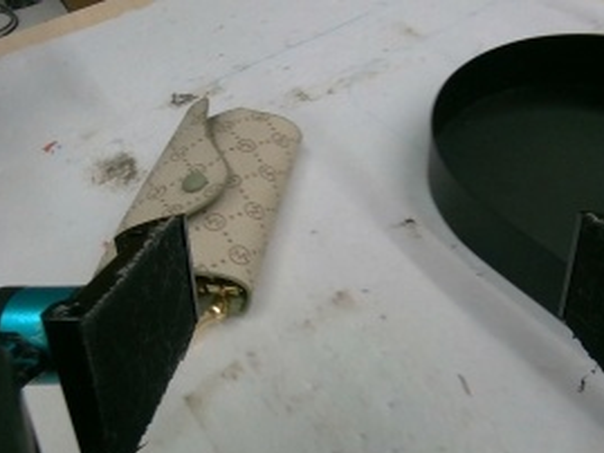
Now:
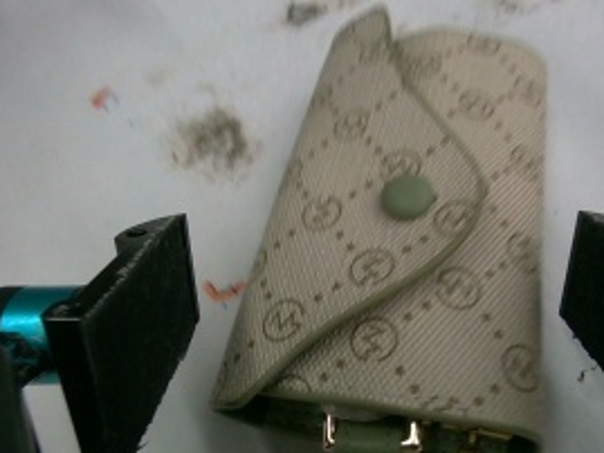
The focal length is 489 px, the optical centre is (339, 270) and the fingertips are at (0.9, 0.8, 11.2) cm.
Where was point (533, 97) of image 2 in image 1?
[283, 143]
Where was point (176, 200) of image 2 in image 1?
[91, 202]
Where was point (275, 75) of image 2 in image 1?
[160, 133]
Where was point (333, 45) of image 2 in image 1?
[184, 116]
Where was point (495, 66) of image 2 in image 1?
[262, 127]
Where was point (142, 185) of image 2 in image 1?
[71, 194]
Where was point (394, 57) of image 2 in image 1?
[206, 122]
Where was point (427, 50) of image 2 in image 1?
[229, 119]
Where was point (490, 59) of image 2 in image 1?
[261, 124]
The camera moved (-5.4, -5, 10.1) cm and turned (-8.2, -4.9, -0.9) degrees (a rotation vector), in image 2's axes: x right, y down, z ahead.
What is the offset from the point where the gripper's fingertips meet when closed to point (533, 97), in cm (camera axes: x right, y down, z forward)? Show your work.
Match in image 1: (283, 143)
Lens distortion: small
With the camera's turn undone = (283, 143) rotated by (8.2, 4.9, 0.9) degrees = (326, 65)
Parallax in x = 326 - 533 = -207 px
Pixels from centre = 326 - 339 = -13 px
Depth = (focal length × move right - pixels from centre × move ahead) / parallax = (489 × (-5.4) - (-13) × 10.1) / (-207) = (-2640.6 - (-131.3)) / (-207) = -2509.3 / (-207) = 12.1 cm
Right of the camera = (x - centre x) × depth / focal length = (533 - 339) × 12.1 / 489 = 4.8 cm
Down from the camera = (y - centre y) × depth / focal length = (97 - 270) × 12.1 / 489 = -4.3 cm
From the fingertips = (right, down, depth) - fingertips = (4.8, -4.3, 12.1) - (0.9, 0.8, 11.2) = (3.9, -5.1, 0.9) cm
Between the fingers? no
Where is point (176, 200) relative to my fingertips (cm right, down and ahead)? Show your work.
Match in image 1: (91, 202)
Lens distortion: small
With the camera's turn undone = (91, 202) rotated by (8.2, 4.9, 0.9) degrees = (137, 129)
Parallax in y = 129 - 200 = -71 px
Pixels from centre = 129 - 270 = -141 px
Depth = (focal length × move down - pixels from centre × move ahead) / parallax = (489 × (-5) - (-141) × 10.1) / (-71) = (-2445 - (-1424.1)) / (-71) = -1020.9 / (-71) = 14.4 cm
Right of the camera = (x - centre x) × depth / focal length = (176 - 339) × 14.4 / 489 = -4.8 cm
Down from the camera = (y - centre y) × depth / focal length = (200 - 270) × 14.4 / 489 = -2.1 cm
From the fingertips = (right, down, depth) - fingertips = (-4.8, -2.1, 14.4) - (0.9, 0.8, 11.2) = (-5.7, -2.9, 3.2) cm
Between the fingers? no
